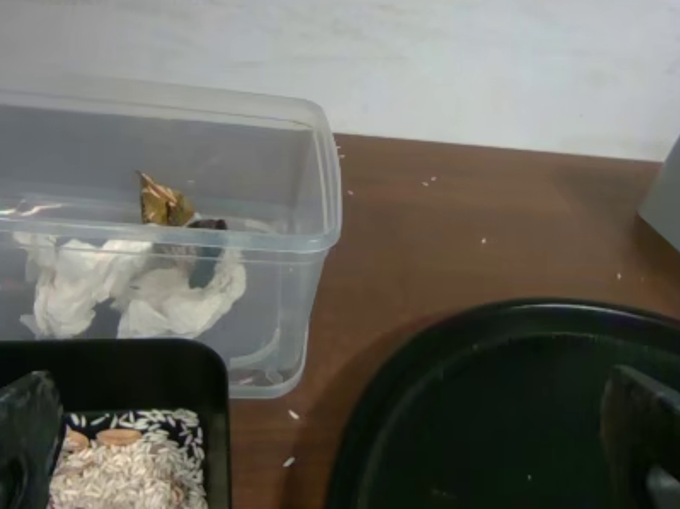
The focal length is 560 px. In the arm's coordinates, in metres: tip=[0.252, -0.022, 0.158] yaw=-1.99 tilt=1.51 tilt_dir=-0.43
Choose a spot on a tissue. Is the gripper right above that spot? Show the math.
Tissue: pixel (132, 286)
Going straight down, the gripper lands: below the image
Gap right in the image ≈ -0.083 m
Gap up in the image ≈ 0.142 m
Image right, in the arm's axes = (cos(yaw), sin(yaw)) = (cos(-1.99), sin(-1.99)) = (-0.407, -0.913)
Image up, in the arm's axes = (-sin(yaw), cos(yaw)) = (0.913, -0.407)
Move = gap right × image right + gap up × image up = -0.083 × (-0.407, -0.913) + 0.142 × (0.913, -0.407) = (0.163, 0.018) m
New position = tip + move = (0.252, -0.022) + (0.163, 0.018) = (0.415, -0.004) m
Length of the move = √(0.163² + 0.018²) = 0.164 m
Lined up (within 0.02 m)? 0.164 ≥ 0.02, so no
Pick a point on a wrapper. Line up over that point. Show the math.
Wrapper: pixel (166, 203)
Going straight down, the gripper lands: below the image
Gap right in the image ≈ -0.103 m
Gap up in the image ≈ 0.278 m
Image right, in the arm's axes = (cos(yaw), sin(yaw)) = (cos(-1.99), sin(-1.99)) = (-0.407, -0.913)
Image up, in the arm's axes = (-sin(yaw), cos(yaw)) = (0.913, -0.407)
Move = gap right × image right + gap up × image up = -0.103 × (-0.407, -0.913) + 0.278 × (0.913, -0.407) = (0.296, -0.019) m
New position = tip + move = (0.252, -0.022) + (0.296, -0.019) = (0.548, -0.041) m
Length of the move = √(0.296² + (-0.019)²) = 0.297 m
Lined up before the move (within 0.02 m)? 0.297 ≥ 0.02, so no
